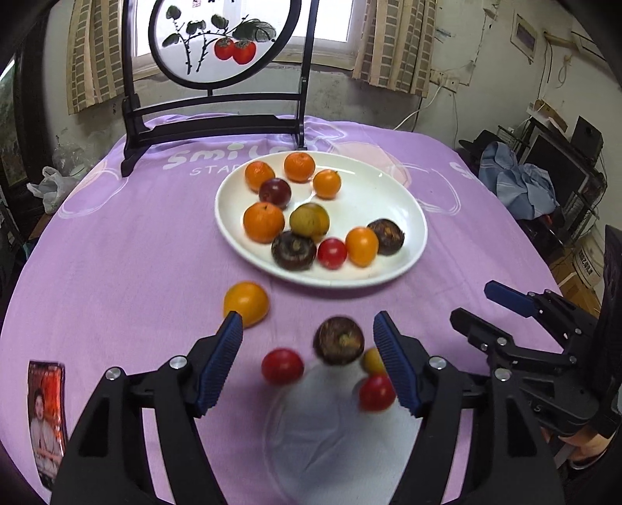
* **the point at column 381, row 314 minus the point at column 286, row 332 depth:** -3.4 inches
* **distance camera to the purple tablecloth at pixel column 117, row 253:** 8.8 inches
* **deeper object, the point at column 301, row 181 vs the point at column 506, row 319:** the point at column 301, row 181
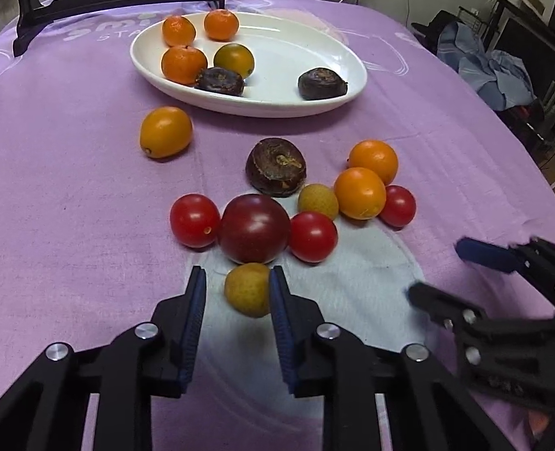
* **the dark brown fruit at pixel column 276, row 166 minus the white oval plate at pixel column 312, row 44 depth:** -5.9 inches
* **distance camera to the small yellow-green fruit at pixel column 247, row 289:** 5.6 inches
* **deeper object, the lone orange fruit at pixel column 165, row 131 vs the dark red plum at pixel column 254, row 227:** the lone orange fruit
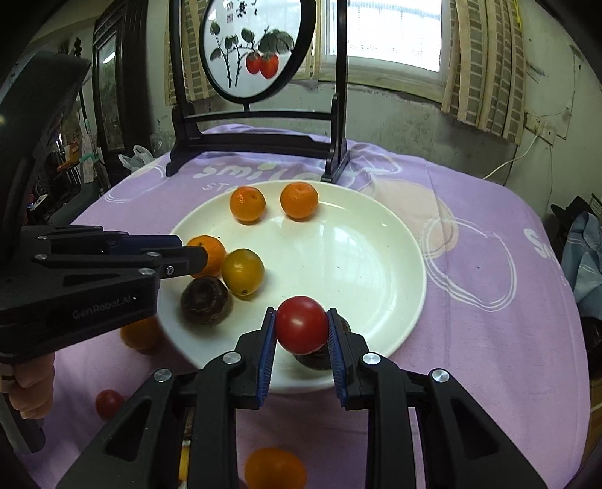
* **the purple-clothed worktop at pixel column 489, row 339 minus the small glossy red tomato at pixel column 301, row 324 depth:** 2.1 inches
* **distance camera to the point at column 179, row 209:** 12.2 inches
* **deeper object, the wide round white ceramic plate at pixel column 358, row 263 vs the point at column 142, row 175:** the point at column 142, row 175
